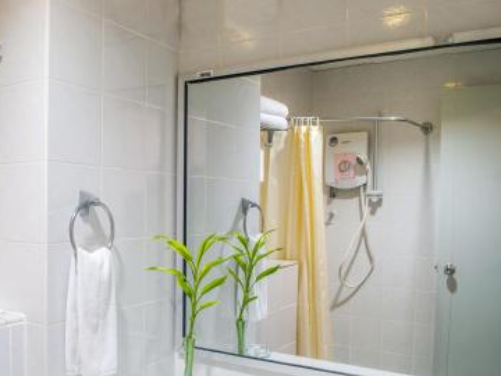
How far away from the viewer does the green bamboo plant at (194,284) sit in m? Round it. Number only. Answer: 2.3
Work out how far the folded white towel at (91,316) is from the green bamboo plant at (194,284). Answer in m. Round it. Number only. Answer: 0.4
